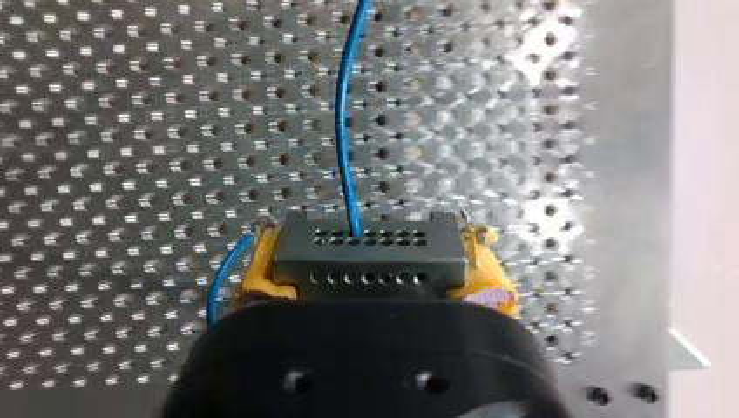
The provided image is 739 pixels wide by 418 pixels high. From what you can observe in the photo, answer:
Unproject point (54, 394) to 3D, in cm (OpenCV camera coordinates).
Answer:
(-19.9, 10.7, 33.0)

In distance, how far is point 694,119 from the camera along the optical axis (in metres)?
0.336

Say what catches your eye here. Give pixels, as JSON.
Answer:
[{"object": "connector", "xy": [366, 249]}]

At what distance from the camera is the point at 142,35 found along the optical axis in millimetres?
323

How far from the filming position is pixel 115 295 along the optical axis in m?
0.327

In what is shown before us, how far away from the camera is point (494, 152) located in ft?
1.078

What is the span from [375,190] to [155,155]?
13.8cm

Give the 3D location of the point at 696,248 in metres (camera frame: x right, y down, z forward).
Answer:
(0.212, 0.016, 0.344)

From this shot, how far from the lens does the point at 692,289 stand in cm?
34.7

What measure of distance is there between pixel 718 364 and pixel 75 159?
0.440m

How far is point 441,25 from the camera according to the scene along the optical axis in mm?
324

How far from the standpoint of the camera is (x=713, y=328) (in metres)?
0.353

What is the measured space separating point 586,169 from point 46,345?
35.5cm

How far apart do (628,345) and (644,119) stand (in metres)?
0.143

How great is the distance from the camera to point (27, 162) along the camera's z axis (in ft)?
1.052
